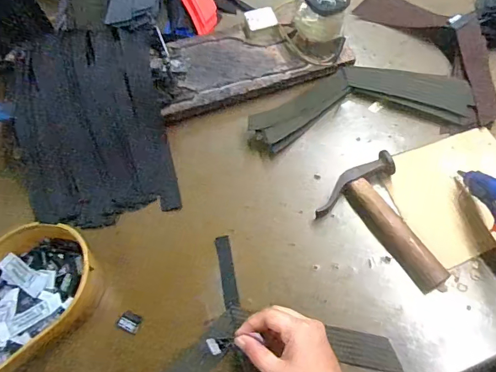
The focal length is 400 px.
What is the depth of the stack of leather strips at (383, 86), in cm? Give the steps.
Opposite edges: (247, 119), (470, 88)
Physical span ≈ 32.4 cm
Span in the image = √((470 − 247)² + (119 − 88)²) = 225 px
Distance = focal length × physical span ÷ span in the image = 400 × 32.4 ÷ 225 = 57.6 cm
